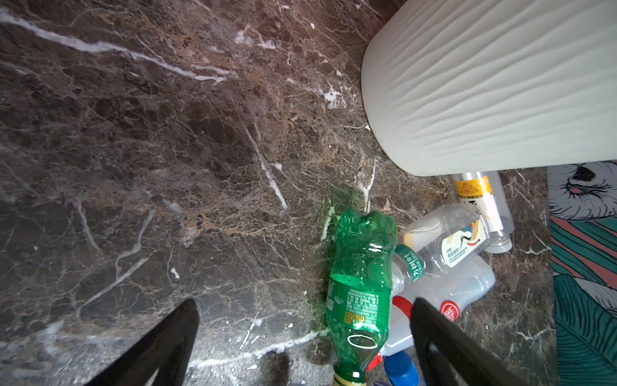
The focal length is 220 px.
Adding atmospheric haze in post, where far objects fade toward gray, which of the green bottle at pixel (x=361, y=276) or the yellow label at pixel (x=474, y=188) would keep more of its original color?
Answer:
the green bottle
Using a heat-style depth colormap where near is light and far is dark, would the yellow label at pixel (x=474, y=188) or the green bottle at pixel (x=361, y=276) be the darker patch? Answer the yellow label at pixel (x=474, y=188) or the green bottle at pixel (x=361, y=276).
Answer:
the yellow label
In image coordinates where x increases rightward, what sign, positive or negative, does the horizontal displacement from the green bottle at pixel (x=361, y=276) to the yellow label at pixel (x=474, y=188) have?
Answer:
positive
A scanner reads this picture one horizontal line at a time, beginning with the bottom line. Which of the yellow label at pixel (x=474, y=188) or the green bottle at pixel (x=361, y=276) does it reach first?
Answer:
the green bottle
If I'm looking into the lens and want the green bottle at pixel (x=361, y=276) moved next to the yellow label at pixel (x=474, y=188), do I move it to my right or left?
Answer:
left
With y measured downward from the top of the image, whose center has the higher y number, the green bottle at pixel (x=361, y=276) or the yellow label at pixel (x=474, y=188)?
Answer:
the green bottle
